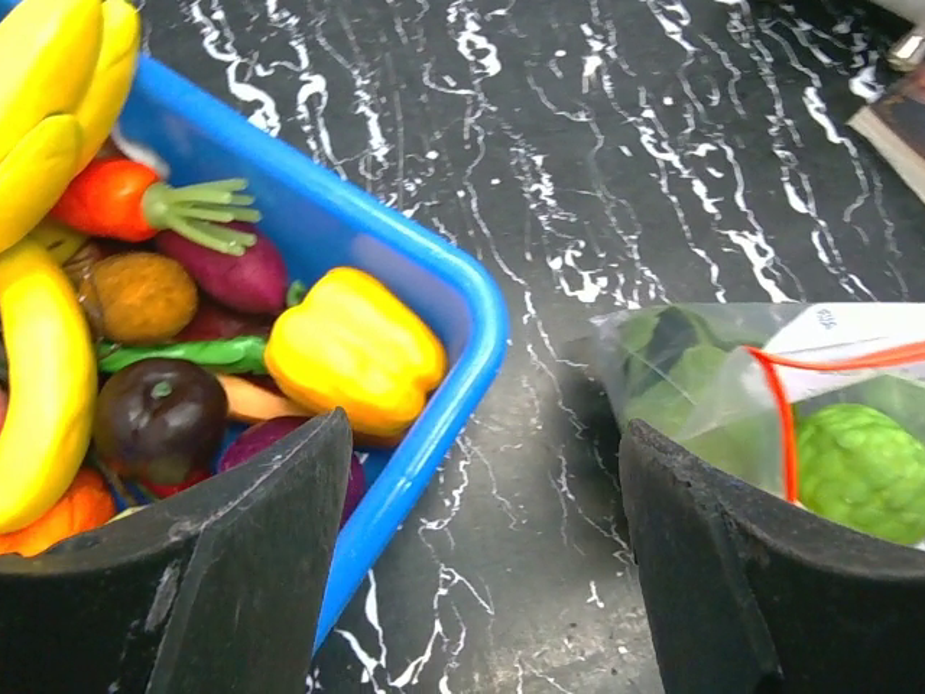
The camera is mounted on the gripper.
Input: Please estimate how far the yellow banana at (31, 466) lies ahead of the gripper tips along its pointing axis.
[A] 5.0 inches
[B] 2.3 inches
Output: B
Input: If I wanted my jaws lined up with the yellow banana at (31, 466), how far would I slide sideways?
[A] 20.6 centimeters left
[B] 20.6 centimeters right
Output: A
